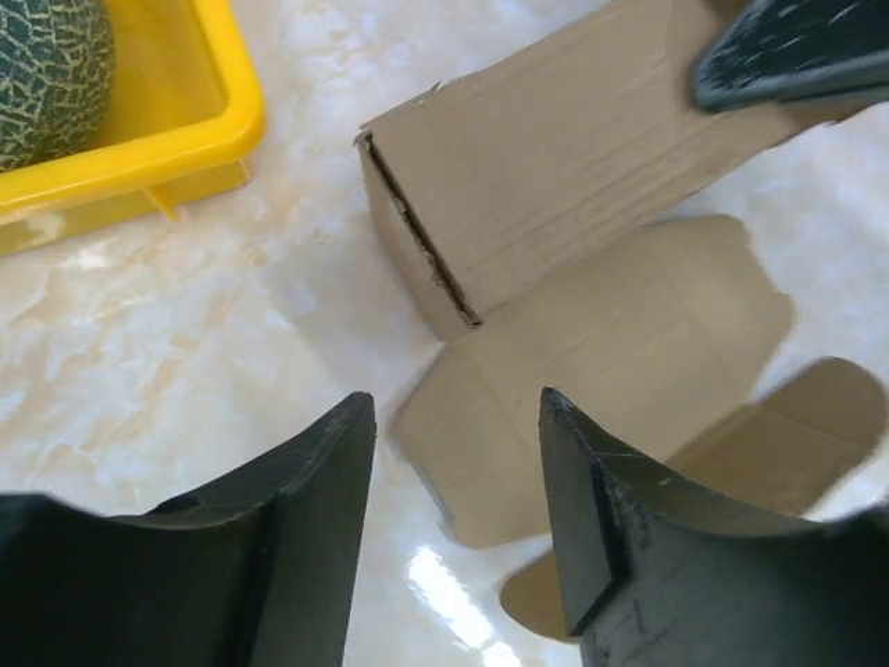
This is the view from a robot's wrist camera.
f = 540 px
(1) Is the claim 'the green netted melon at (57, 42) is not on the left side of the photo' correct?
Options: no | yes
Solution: no
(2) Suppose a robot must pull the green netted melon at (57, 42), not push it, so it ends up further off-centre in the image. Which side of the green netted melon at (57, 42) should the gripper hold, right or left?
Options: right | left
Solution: left
